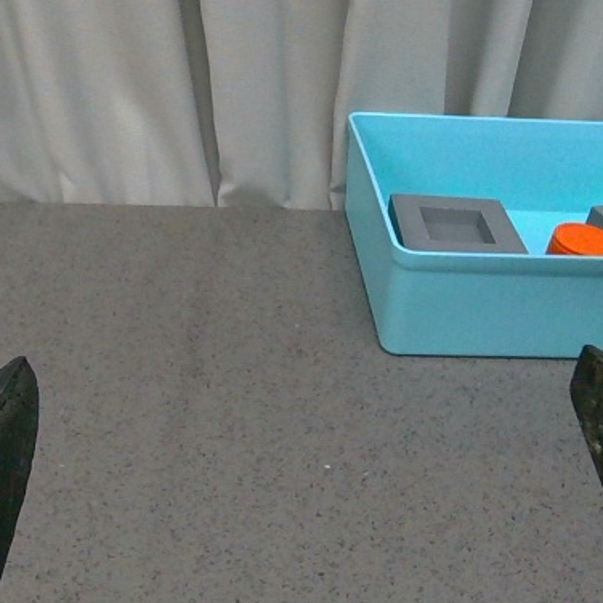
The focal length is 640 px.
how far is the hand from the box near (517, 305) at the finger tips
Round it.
40 cm.
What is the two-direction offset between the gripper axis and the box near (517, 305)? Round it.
Right 19 cm / down 19 cm.
